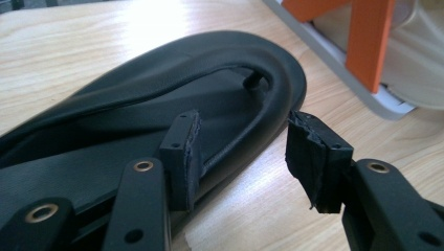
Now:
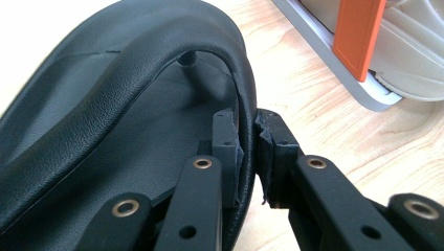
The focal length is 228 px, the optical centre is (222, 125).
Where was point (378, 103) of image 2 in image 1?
[392, 112]
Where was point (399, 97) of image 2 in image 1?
[412, 107]
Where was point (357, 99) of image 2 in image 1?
[372, 109]
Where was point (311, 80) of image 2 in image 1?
[327, 93]
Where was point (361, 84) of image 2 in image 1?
[374, 95]
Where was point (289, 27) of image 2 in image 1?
[305, 48]
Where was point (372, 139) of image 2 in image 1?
[388, 145]
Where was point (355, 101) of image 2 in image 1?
[370, 111]
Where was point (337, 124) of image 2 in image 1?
[354, 132]
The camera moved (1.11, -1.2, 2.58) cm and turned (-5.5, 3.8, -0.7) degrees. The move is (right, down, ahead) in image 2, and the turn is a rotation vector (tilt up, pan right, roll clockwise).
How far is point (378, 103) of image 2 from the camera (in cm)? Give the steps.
In image 1: (392, 112)
Lens distortion: small
With the camera's turn undone = (392, 112) rotated by (5.5, -3.8, 0.7) degrees = (371, 93)
Disparity in y = 93 − 103 = -10 px
Pixels from centre = 93 − 125 = -32 px
Depth = (focal length × move down − pixels from centre × move ahead) / disparity = (228 × (-1.2) − (-32) × 2.58) / (-10) = (-273.6 − (-82.56)) / (-10) = -191.04 / (-10) = 19.1 cm
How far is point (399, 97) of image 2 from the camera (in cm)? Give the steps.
In image 1: (412, 107)
Lens distortion: small
With the camera's turn undone = (412, 107) rotated by (5.5, -3.8, 0.7) degrees = (390, 88)
Disparity in x = 390 − 399 = -9 px, too small to triangulate
Depth by eye ≈ 19.8 cm
